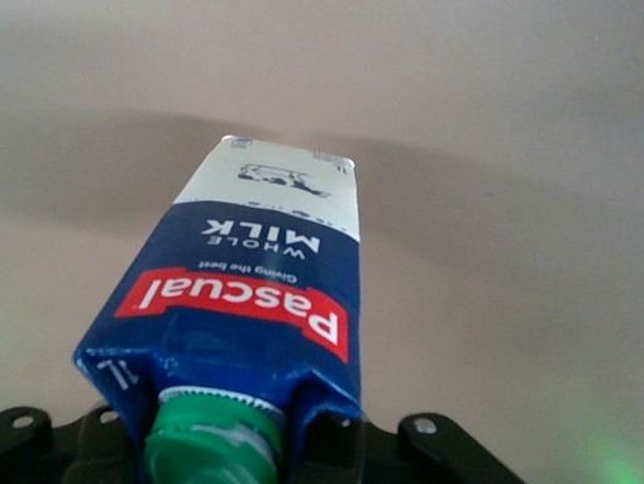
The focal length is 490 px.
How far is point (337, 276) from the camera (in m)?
0.141
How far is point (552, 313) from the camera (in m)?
0.440
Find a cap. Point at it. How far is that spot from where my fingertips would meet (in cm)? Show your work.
Where the fingertips would meet: pixel (233, 396), depth ≈ 16.4 cm
Cap: pixel (214, 449), depth ≈ 9.8 cm
Forward = object depth − fingertip depth = 9.8 − 16.4 = -6.6 cm
Right of the fingertips ≈ 0.0 cm
Down from the fingertips ≈ -1.4 cm
Distance = √(forward² + right² + down²) = √((-6.6)² + 0.0² + (-1.4)²) = 6.7 cm
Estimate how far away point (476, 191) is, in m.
0.397
